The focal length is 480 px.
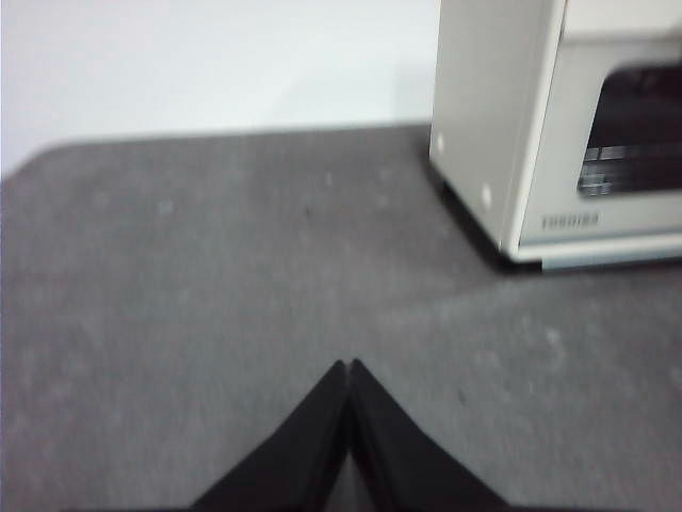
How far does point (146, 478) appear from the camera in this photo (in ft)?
0.77

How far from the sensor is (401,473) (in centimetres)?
7.2

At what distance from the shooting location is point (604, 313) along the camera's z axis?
33.4 cm

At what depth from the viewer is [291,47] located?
2.161 ft

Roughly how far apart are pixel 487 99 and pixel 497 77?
2.0cm

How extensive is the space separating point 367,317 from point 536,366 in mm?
112

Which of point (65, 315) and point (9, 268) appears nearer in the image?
point (65, 315)

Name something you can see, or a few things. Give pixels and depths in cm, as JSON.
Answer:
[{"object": "oven", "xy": [554, 128], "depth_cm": 29.4}]

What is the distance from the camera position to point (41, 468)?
0.24 meters

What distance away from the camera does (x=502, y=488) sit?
22.8 cm

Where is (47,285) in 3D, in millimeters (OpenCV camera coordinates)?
(-234, 22, 378)

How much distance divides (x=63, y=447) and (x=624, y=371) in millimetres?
315

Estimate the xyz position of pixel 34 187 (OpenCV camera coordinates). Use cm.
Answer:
(-35.0, -7.7, 54.1)

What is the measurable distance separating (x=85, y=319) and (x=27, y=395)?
0.07 m

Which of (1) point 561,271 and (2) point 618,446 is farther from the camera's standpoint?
(1) point 561,271

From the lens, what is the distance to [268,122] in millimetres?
708

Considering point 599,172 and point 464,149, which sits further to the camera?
point 464,149

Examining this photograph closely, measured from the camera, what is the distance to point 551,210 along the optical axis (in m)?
0.33
